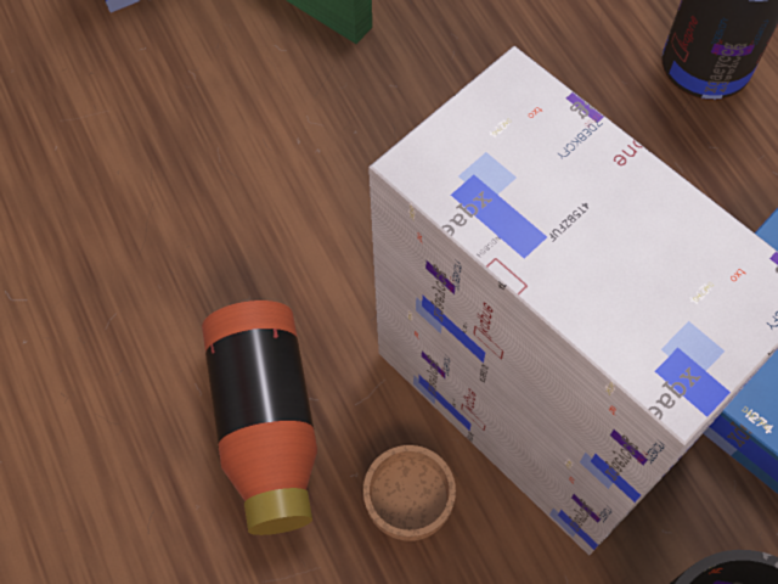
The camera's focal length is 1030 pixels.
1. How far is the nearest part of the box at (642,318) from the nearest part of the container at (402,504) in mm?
20
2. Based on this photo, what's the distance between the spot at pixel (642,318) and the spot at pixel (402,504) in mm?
198
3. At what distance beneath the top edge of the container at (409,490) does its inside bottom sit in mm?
13
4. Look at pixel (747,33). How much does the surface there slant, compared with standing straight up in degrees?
0
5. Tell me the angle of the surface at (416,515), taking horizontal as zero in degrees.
0
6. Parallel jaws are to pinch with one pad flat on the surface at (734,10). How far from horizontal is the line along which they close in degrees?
0
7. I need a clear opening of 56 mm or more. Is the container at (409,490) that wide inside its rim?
No
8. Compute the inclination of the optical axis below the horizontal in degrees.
65
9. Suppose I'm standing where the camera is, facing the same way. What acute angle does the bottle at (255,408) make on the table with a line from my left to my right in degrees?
78
